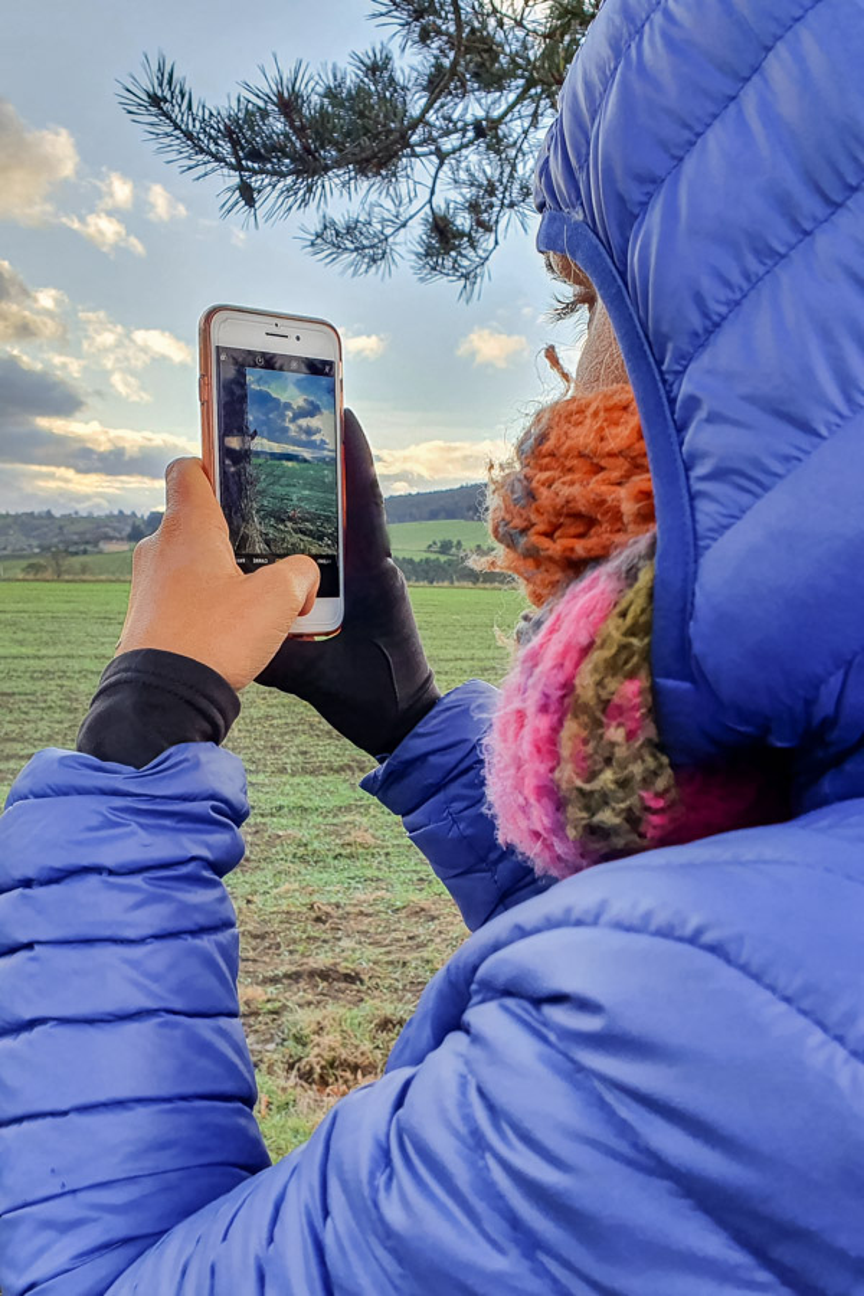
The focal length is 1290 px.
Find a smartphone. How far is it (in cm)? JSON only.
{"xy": [277, 444], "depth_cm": 58.8}
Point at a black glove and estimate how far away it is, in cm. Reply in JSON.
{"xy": [370, 632], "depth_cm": 65.0}
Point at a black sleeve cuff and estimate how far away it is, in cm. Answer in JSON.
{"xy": [156, 707], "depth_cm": 45.1}
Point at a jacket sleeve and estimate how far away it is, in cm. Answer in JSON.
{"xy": [457, 807], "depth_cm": 59.6}
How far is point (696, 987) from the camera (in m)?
0.31
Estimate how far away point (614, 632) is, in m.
0.35
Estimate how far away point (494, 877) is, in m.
0.58
